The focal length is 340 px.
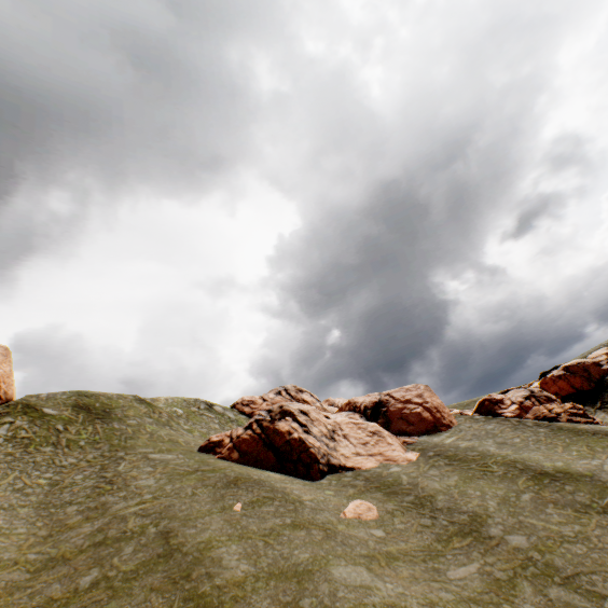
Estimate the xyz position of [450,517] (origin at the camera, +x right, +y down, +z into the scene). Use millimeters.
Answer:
(7995, 11759, 18065)

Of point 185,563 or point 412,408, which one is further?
point 412,408

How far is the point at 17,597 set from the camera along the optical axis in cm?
1345

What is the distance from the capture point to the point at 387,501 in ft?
68.0

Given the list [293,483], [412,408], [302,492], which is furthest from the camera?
[412,408]

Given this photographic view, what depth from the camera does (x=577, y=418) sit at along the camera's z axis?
31.1m

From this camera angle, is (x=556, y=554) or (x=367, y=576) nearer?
(x=367, y=576)

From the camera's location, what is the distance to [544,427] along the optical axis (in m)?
28.5

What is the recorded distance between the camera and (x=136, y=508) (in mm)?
19801

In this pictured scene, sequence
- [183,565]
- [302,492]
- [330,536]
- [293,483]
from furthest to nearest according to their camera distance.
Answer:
1. [293,483]
2. [302,492]
3. [330,536]
4. [183,565]

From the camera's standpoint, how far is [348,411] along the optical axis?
121ft

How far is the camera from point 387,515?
19221mm

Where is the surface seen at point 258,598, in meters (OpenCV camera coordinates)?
(-1.62, 10.69, 12.11)

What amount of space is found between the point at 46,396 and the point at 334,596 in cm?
4083

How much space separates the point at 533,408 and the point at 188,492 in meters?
34.1

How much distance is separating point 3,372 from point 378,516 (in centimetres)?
4295

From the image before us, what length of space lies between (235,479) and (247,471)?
2046 mm

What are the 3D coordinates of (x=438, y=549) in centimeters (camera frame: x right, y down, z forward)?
(649, 1189, 1593)

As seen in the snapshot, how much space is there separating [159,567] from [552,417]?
33.7m

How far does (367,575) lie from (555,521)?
10523 mm

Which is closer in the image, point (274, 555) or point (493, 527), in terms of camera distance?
point (274, 555)

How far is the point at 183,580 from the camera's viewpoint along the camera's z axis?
13194mm

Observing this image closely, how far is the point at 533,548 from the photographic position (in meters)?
14.9
